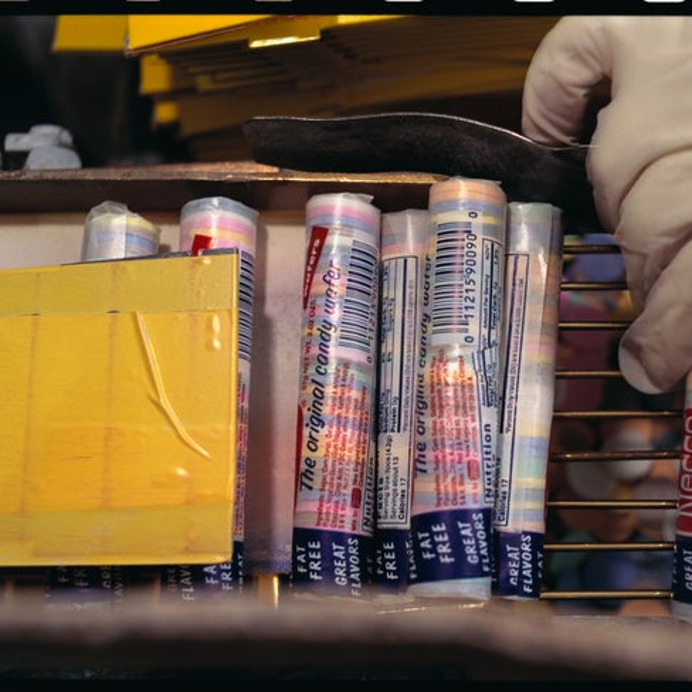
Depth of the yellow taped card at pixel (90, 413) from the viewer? Looks like 42.5 cm.
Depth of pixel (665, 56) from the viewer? Looks like 43.2 cm.
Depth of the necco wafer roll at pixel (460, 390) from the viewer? Looks like 44.3 cm.
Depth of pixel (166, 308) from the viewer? Looks like 42.7 cm.
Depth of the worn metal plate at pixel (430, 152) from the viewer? Looks like 47.1 cm.
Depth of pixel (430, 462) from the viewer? Looks like 44.0 cm.
